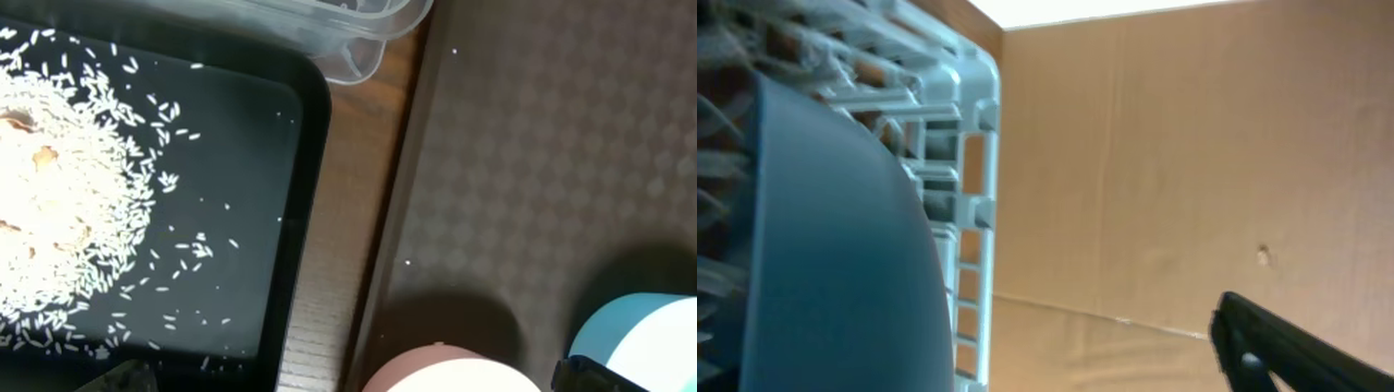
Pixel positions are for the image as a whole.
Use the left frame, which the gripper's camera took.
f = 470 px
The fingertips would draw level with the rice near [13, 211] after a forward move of 5.5 inches.
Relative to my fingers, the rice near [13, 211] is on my left.
